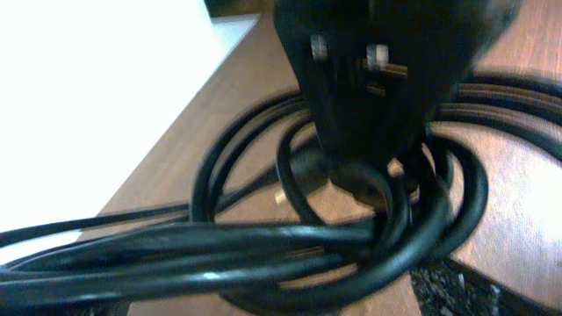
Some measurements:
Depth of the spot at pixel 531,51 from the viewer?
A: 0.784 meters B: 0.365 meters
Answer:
B
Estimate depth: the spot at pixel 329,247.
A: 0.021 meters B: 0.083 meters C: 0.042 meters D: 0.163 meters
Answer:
B
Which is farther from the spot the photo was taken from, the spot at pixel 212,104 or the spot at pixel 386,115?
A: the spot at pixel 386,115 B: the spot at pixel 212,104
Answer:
B
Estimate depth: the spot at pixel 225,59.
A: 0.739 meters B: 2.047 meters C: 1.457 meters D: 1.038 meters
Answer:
A
